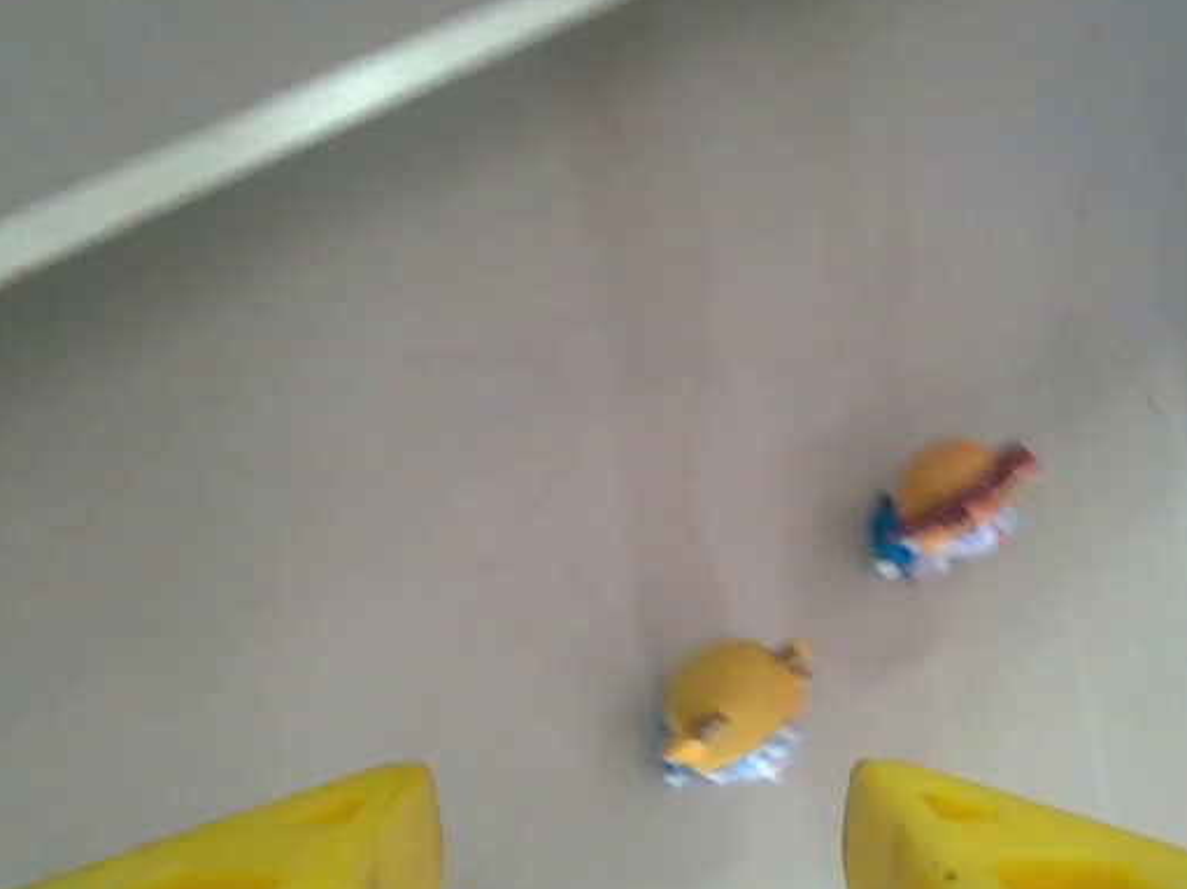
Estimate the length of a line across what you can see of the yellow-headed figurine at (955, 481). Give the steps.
Actual size ≈ 2.8 cm
Endpoints: (955, 438), (955, 557)
Apparent size = 557 - 438 = 119 px
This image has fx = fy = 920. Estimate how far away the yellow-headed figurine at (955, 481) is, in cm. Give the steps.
Distance = focal length · actual size / apparent size = 920 · 2.8 / 119 = 21.6 cm
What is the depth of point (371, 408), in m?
0.23
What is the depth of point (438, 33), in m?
0.19
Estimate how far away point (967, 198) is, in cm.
29.5
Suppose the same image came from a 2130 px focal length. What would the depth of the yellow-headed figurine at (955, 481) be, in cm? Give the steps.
Distance = focal length · actual size / apparent size = 2130 · 2.8 / 119 = 50.1 cm
